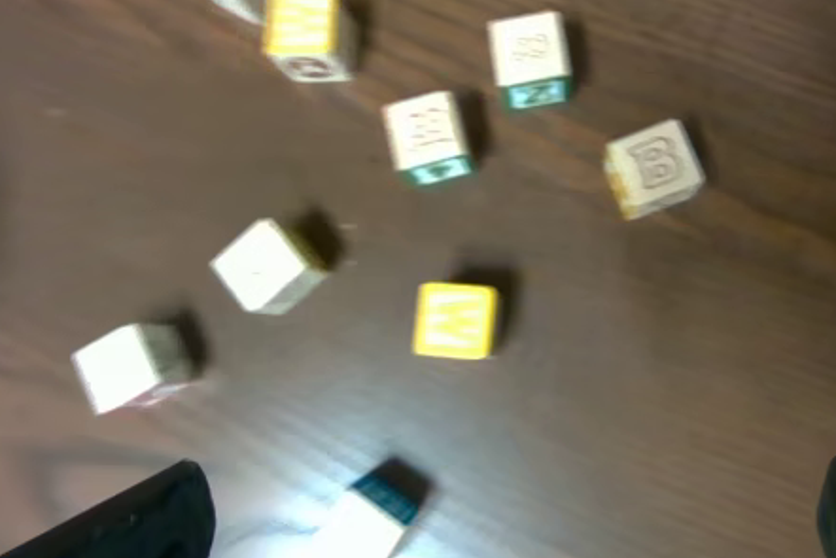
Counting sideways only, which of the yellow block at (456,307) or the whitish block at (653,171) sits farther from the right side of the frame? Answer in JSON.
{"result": "the yellow block"}
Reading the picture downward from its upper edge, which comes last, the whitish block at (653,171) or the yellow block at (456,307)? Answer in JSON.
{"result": "the yellow block"}
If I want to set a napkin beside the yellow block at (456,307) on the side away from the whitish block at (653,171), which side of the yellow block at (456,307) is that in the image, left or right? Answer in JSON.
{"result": "left"}
